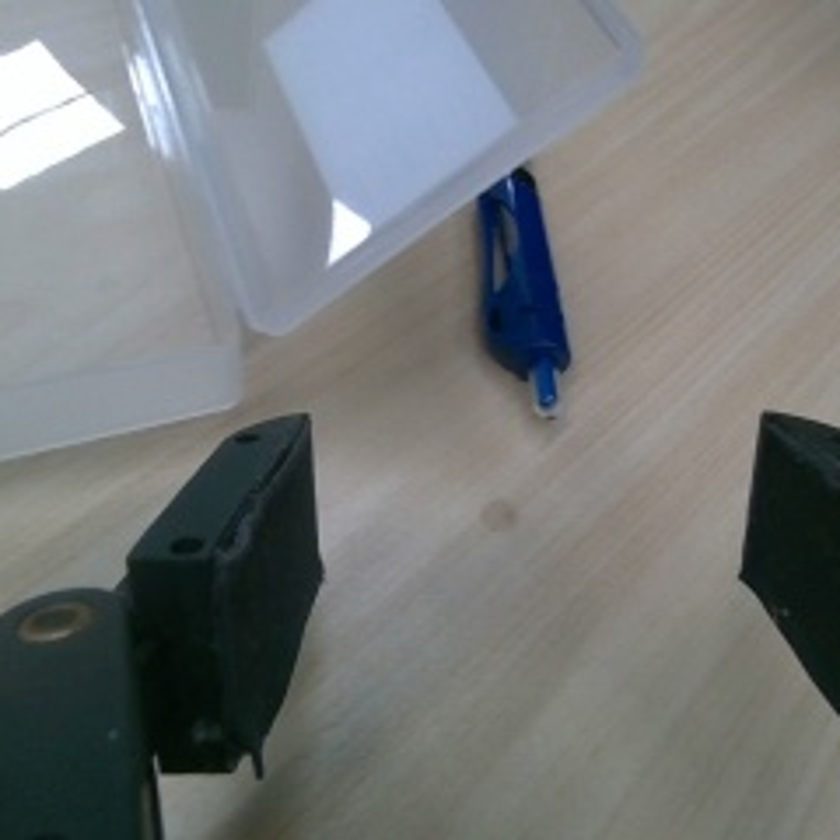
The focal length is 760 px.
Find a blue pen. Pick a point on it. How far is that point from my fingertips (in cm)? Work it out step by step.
Where the fingertips would meet: at (523, 470), depth ≈ 11.4 cm
Blue pen: at (523, 285), depth ≈ 15.3 cm
Ahead = object depth - fingertip depth = 15.3 - 11.4 = 3.9 cm
Right of the fingertips ≈ 0.3 cm
Down from the fingertips ≈ -3.5 cm
Distance = √(ahead² + right² + down²) = √(3.9² + 0.3² + (-3.5)²) = 5.2 cm
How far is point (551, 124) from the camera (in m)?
0.108
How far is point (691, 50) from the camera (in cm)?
23.3
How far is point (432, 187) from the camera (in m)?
0.116
